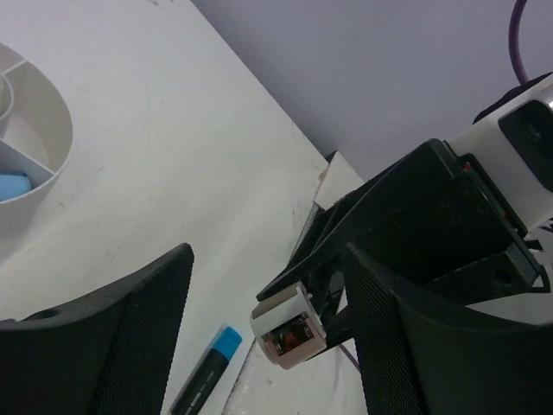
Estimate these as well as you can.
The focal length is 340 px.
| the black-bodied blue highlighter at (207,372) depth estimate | 35 centimeters |
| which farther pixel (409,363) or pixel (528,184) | pixel (528,184) |
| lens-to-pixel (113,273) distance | 34 centimeters |
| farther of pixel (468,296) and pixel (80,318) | pixel (468,296) |
